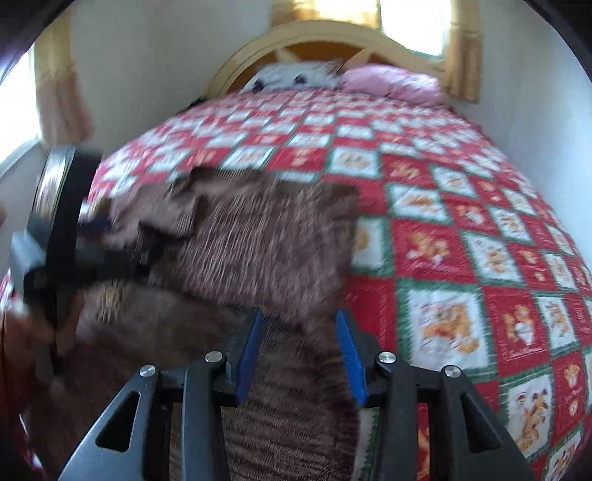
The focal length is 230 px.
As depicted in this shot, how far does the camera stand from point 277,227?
22.2cm

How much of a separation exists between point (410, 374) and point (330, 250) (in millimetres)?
135

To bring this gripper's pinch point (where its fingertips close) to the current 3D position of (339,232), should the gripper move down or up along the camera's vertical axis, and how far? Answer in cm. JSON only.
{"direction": "up", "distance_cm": 5.6}

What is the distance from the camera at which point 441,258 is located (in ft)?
0.653

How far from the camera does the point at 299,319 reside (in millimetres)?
151

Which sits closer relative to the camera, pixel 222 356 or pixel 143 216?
pixel 222 356

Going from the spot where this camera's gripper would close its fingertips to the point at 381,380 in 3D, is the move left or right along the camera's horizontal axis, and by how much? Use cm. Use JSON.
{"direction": "right", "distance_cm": 2.7}

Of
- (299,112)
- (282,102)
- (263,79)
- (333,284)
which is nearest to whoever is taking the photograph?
(333,284)

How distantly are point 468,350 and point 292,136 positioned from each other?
1.570 ft

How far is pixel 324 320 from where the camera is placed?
14.8cm

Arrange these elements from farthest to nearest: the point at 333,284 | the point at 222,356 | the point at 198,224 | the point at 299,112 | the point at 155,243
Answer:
the point at 299,112 → the point at 198,224 → the point at 155,243 → the point at 333,284 → the point at 222,356

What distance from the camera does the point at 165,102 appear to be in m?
1.456

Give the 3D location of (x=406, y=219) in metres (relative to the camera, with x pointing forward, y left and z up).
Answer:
(0.247, -0.129, 0.041)

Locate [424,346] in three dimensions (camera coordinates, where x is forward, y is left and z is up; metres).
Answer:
(0.135, -0.091, -0.066)

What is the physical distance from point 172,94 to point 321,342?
7.606 feet

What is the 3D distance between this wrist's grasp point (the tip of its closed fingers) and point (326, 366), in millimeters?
36

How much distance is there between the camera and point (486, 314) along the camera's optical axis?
0.146m

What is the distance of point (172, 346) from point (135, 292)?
85 mm

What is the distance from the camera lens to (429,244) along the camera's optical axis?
21.5cm

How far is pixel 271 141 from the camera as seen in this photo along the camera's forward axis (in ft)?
1.396

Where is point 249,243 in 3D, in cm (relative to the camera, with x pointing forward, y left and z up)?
(21.0, 4.6, 1.0)

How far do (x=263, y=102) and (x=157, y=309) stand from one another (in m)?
0.934

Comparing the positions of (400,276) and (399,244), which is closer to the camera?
(400,276)

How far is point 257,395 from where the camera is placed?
0.386ft

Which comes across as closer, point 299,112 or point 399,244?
point 399,244

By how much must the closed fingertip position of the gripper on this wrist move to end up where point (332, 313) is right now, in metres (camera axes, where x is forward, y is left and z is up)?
(0.021, -0.022, -0.004)

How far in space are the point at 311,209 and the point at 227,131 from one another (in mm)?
437
